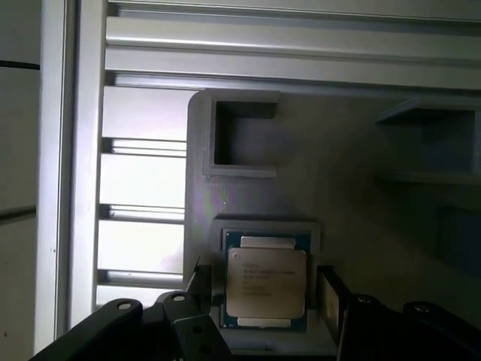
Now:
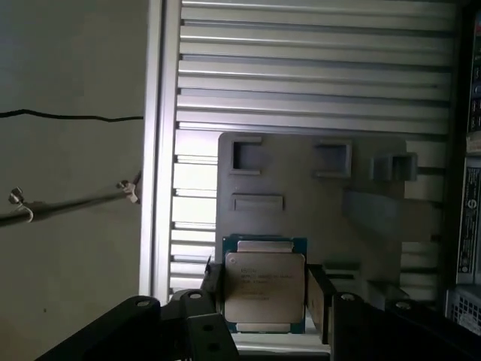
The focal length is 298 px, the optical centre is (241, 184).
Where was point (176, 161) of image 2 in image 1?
[108, 150]
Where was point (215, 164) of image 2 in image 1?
[182, 156]
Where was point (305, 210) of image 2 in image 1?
[364, 250]
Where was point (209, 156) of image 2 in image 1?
[171, 141]
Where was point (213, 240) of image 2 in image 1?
hidden
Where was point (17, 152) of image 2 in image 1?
out of view
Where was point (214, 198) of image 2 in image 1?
[183, 223]
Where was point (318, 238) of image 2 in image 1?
[388, 303]
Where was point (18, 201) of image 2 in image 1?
out of view
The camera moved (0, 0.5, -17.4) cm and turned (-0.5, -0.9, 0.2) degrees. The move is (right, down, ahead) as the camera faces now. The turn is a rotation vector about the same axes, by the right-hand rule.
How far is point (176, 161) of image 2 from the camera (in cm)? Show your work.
Same point in image 1: (108, 150)
Lens distortion: small
With the camera's turn undone = (108, 150) rotated by (0.5, 0.9, -0.2) degrees = (113, 148)
Shift in x = 113 - 176 = -63 px
Pixels from centre = 113 - 241 = -128 px
Depth = (focal length × move right - pixels from centre × move ahead) / shift = (298 × 0 - (-128) × (-17.4)) / (-63) = (0 - 2227.2) / (-63) = -2227.2 / (-63) = 35.4 cm
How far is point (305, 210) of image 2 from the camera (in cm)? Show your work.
Same point in image 1: (364, 250)
Lens distortion: small
With the camera's turn undone = (364, 250) rotated by (0.5, 0.9, -0.2) degrees = (370, 247)
Shift in x = 370 - 305 = 65 px
Pixels from centre = 370 - 241 = 129 px
Depth = (focal length × move right - pixels from centre × move ahead) / shift = (298 × 0 - 129 × (-17.4)) / 65 = (0 - (-2244.6)) / 65 = 2244.6 / 65 = 34.5 cm
